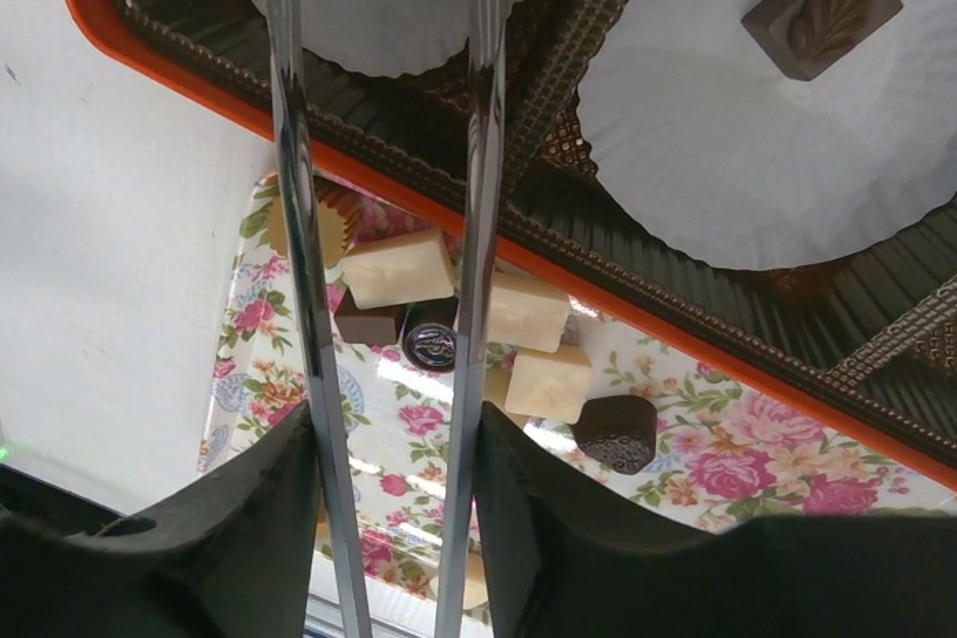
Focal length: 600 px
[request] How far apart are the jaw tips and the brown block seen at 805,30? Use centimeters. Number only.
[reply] 12.8
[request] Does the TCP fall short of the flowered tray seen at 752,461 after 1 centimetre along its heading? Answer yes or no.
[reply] Yes
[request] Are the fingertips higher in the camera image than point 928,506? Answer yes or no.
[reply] Yes
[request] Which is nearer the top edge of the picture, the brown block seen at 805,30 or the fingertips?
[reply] The brown block seen at 805,30
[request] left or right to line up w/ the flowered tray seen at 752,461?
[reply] right
